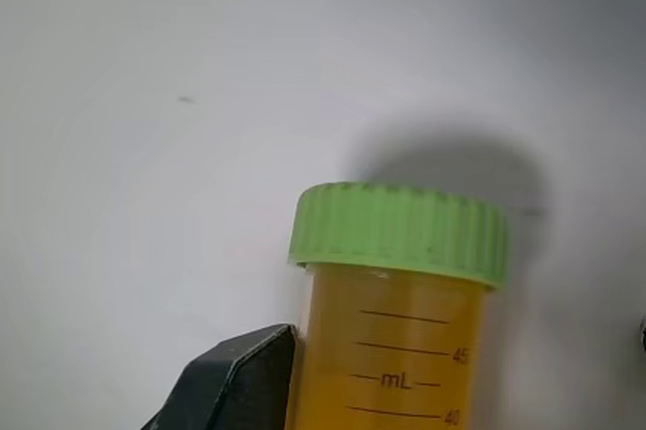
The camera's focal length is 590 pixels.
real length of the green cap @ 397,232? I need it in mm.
36 mm
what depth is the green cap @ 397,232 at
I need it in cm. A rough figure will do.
9 cm
